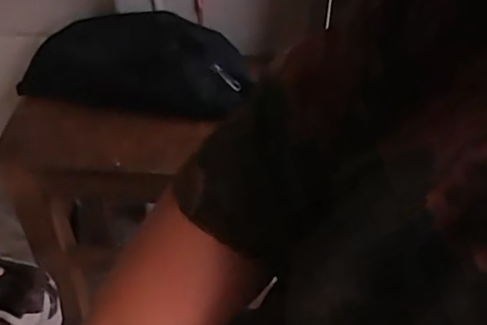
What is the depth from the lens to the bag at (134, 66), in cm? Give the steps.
Edge pixels: (35, 53), (252, 83)
Real size parallel to the image plane ≈ 26.3 cm
Size in the image = √((252 − 35)² + (83 − 53)²) = 219 px
Focal length ≈ 560 px
Distance = focal length × real size / size in the image = 560 × 26.3 / 219 = 67.3 cm
